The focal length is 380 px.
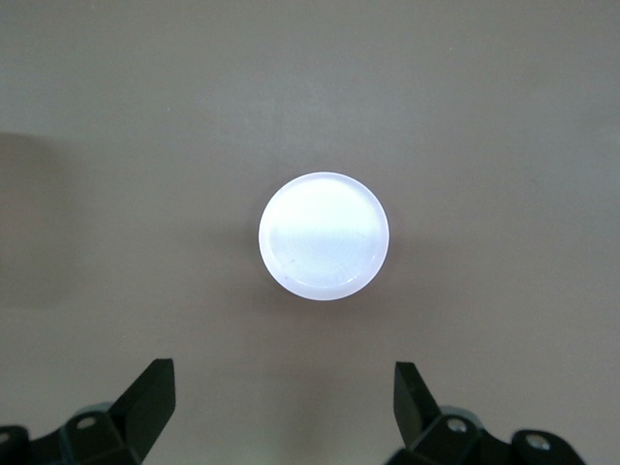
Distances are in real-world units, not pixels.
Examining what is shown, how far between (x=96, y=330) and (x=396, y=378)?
57.4 centimetres

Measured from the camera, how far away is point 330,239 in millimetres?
549

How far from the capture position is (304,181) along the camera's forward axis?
52.9 cm

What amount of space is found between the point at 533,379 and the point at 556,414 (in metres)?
0.07

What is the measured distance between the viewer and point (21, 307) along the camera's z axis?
1.868ft

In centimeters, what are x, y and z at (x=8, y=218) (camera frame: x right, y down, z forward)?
(-44.8, -2.3, 54.7)

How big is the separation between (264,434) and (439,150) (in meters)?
0.52

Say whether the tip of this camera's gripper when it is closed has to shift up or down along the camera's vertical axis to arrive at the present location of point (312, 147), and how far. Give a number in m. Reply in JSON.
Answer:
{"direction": "up", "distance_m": 0.182}

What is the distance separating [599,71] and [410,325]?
1.452 ft

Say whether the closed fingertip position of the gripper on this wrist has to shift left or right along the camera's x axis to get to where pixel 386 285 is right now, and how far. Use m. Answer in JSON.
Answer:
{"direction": "right", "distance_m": 0.121}

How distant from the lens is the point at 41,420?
1.971 feet

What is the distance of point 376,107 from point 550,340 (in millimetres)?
446

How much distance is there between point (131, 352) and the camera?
1.905 feet

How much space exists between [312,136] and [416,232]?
0.20 metres

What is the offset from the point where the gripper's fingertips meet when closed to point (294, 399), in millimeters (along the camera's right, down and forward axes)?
(-17, 203, 429)

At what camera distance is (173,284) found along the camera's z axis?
0.56 metres

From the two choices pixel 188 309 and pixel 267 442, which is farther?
pixel 267 442

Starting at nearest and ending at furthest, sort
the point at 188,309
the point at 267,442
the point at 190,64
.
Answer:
the point at 190,64
the point at 188,309
the point at 267,442

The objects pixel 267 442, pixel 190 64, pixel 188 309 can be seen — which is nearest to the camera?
pixel 190 64

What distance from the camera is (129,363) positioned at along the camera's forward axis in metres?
0.58

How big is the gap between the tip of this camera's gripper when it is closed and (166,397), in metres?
0.05

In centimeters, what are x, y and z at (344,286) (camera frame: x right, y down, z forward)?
(4.7, 7.7, 55.5)

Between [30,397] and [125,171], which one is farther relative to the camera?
[30,397]

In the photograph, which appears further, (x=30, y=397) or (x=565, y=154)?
(x=30, y=397)

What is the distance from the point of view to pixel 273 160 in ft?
1.75

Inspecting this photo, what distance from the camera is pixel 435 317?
0.57 meters

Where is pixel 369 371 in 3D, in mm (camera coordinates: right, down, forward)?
(89, 215, 585)
